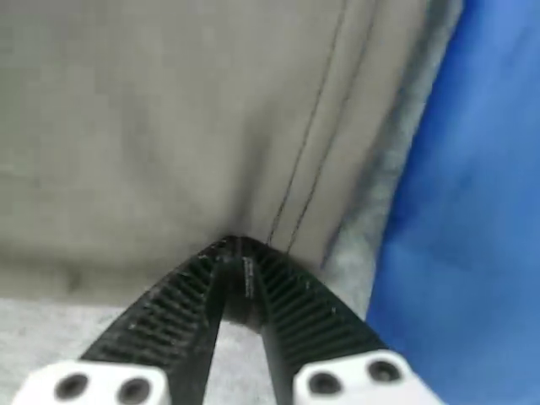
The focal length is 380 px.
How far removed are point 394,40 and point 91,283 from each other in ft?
0.396

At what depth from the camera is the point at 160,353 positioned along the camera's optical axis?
3.28 inches

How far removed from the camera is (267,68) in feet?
0.340

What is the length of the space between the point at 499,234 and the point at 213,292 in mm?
74

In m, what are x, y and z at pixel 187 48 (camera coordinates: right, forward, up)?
(-0.021, 0.103, 0.040)

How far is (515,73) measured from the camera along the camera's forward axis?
0.083 metres

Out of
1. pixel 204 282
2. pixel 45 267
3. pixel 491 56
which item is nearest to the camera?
pixel 491 56

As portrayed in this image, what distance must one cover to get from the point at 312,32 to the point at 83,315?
12.2cm

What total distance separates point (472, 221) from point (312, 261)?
0.160 ft

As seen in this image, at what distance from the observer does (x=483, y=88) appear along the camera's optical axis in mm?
88

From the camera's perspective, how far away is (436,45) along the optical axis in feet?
0.324

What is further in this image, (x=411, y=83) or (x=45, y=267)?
(x=45, y=267)

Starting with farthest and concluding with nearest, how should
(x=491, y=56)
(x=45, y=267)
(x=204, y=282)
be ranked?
1. (x=45, y=267)
2. (x=204, y=282)
3. (x=491, y=56)

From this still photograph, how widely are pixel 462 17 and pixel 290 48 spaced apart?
0.138 ft

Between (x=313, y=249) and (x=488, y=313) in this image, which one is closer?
(x=488, y=313)

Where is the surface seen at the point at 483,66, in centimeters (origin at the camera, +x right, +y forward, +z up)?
(5.0, 8.8, 3.0)

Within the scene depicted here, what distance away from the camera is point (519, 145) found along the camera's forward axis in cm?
8.6

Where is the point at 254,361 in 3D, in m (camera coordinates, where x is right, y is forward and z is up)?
(-0.004, 0.147, -0.062)

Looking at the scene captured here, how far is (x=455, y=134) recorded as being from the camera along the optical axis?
95 millimetres

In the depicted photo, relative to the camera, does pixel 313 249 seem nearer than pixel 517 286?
No

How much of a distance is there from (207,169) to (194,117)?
0.016 m

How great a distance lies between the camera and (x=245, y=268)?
0.398ft

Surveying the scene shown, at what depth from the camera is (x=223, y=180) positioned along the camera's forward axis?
11.6 cm
